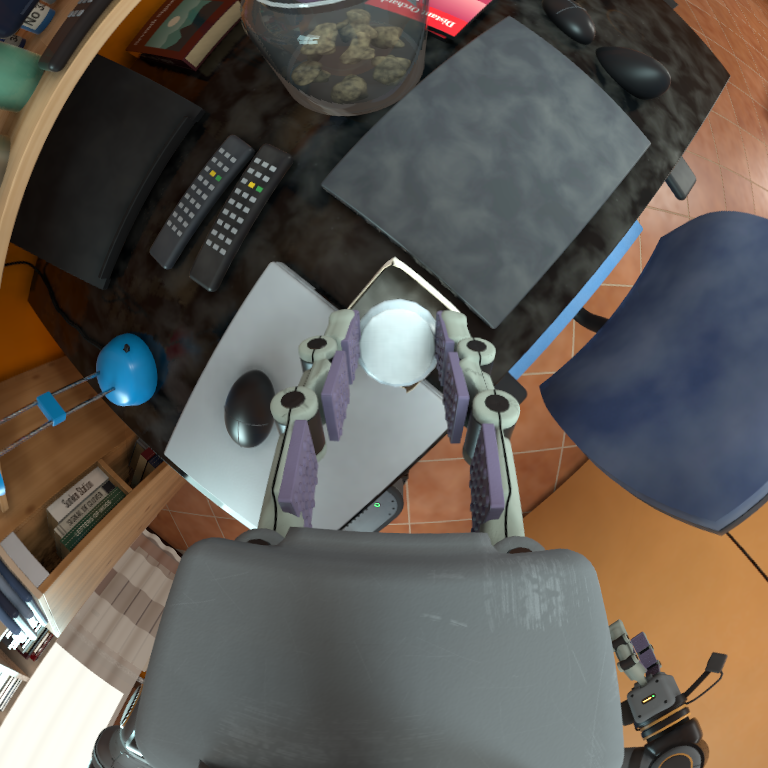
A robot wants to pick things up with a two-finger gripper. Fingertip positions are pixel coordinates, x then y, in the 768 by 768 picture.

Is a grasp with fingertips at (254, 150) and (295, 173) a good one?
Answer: No

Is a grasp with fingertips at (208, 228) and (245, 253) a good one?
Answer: Yes

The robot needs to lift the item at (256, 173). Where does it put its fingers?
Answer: [[220, 207], [259, 230]]

